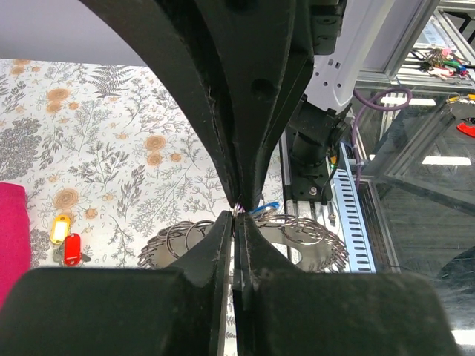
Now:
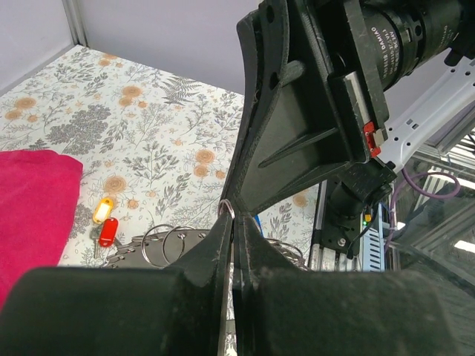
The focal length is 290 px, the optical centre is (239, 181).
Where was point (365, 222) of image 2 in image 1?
[332, 164]
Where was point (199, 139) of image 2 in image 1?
[144, 127]
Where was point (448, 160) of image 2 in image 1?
[398, 82]
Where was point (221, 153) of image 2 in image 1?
[171, 135]
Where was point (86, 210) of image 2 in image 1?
[42, 233]
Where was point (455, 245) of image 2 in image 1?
[422, 162]
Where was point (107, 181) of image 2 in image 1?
[56, 197]
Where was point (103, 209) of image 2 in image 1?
[60, 227]
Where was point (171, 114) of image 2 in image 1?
[107, 108]
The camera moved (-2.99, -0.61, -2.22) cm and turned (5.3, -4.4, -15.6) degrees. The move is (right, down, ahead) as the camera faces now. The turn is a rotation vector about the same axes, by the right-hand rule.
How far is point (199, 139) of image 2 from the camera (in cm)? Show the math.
Same point in image 1: (144, 127)
Lens distortion: small
With the camera's turn undone = (144, 127) rotated by (-5.3, 4.4, 15.6) degrees = (183, 135)
Shift in x = 183 − 199 = -16 px
Pixels from centre = 183 − 239 = -56 px
Depth = (focal length × move right − pixels from centre × move ahead) ÷ shift = (290 × (-2.99) − (-56) × (-2.22)) ÷ (-16) = (-867.1 − 124.32) ÷ (-16) = -991.42 ÷ (-16) = 62.0 cm
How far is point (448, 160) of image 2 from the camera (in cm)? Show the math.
Same point in image 1: (398, 82)
Lens distortion: small
With the camera's turn undone = (398, 82) rotated by (-5.3, 4.4, 15.6) degrees = (443, 157)
Shift in x = 443 − 448 = -5 px, too small to triangulate
Estimated depth ≈ 72.0 cm
